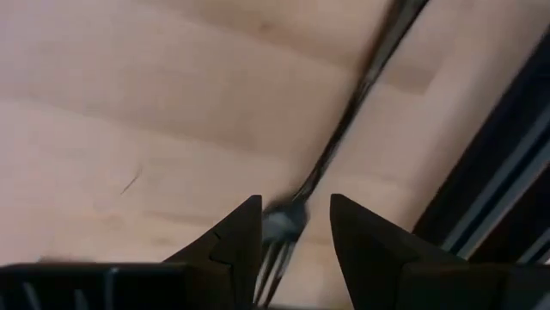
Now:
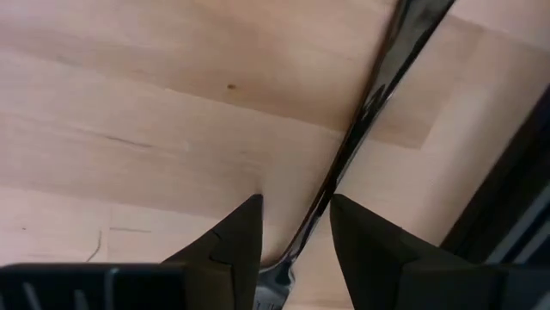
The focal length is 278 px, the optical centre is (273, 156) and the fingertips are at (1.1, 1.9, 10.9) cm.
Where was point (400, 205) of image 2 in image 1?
[405, 149]
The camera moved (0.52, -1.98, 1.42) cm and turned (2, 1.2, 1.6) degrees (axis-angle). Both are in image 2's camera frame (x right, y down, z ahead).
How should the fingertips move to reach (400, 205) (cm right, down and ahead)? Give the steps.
Match in image 1: (405, 149)
Lens distortion: small
With the camera's turn undone = (405, 149) rotated by (-2, -1.2, -1.6) degrees = (398, 155)
Disparity in y = 155 - 205 = -50 px
Pixels from centre = 155 - 156 = -1 px
Depth = (focal length * move down - pixels from centre * move ahead) / disparity = (278 * (-1.98) - (-1) * 1.42) / (-50) = (-550.44 - (-1.42)) / (-50) = -549.02 / (-50) = 11.0 cm
Right of the camera = (x - centre x) * depth / focal length = (400 - 273) * 11.0 / 278 = 5.0 cm
Down from the camera = (y - centre y) * depth / focal length = (205 - 156) * 11.0 / 278 = 1.9 cm
Offset = (right, down, depth) - fingertips = (5.0, 1.9, 11.0) - (1.1, 1.9, 10.9) = (3.9, 0.0, 0.1) cm
Would the fingertips close on that exact spot? maybe
